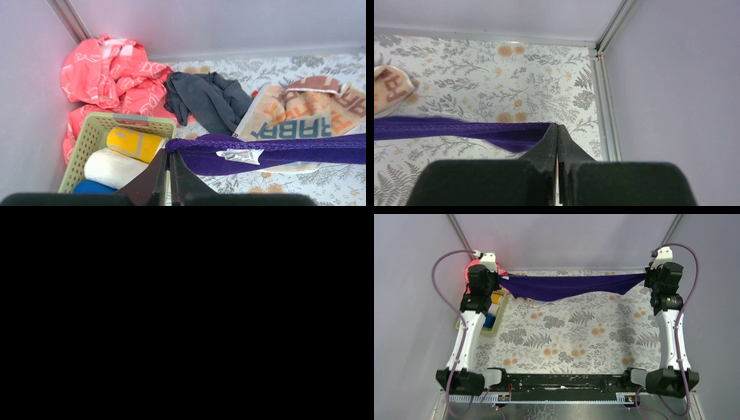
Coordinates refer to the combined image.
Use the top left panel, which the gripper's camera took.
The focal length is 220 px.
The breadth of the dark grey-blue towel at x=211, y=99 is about 0.196 m.
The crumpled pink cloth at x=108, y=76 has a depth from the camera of 0.489 m.
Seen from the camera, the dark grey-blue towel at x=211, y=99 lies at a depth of 0.490 m.
